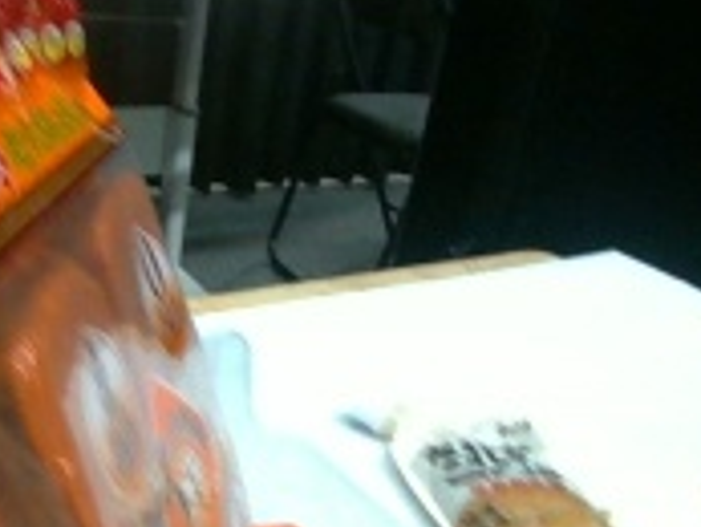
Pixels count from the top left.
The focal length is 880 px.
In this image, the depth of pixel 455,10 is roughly 5.2 feet.
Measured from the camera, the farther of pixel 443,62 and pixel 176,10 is pixel 176,10.
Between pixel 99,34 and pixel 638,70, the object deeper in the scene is pixel 99,34.
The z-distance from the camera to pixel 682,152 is 4.8 feet.
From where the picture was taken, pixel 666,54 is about 4.9 feet away.
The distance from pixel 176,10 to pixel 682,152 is 4.0 feet.
